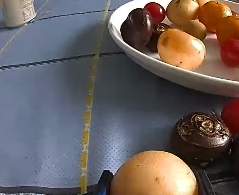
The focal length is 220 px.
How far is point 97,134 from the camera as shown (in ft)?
0.568

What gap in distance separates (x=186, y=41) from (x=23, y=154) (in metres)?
0.166

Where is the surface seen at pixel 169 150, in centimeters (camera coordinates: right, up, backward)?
(3.6, -3.9, -15.6)

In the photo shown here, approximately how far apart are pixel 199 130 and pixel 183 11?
7.64 inches

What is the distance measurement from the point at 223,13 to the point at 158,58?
11.9cm

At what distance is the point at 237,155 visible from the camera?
0.123m

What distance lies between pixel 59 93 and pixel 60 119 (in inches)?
1.40

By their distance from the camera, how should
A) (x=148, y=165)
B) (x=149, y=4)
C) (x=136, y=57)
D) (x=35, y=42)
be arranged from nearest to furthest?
1. (x=148, y=165)
2. (x=136, y=57)
3. (x=149, y=4)
4. (x=35, y=42)

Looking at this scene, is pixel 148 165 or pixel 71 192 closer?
pixel 148 165

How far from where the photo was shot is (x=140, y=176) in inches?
3.82

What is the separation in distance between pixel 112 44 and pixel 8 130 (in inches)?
6.37

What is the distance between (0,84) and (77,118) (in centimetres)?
12.5

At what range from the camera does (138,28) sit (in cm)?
21.6

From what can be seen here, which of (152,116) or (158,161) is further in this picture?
(152,116)

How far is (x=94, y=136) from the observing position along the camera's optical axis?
0.172 m

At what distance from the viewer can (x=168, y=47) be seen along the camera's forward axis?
190mm

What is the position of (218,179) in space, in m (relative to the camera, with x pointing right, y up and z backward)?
(0.066, -0.056, -0.133)

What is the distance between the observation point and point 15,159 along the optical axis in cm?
16.1

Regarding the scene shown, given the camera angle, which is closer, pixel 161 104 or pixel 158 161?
pixel 158 161

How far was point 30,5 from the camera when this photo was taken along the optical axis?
1.232 feet

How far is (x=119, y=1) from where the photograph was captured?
1.397 feet

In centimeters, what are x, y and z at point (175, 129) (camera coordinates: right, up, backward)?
(3.8, -2.2, -14.8)

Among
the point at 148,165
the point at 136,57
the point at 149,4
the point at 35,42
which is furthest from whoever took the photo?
the point at 35,42
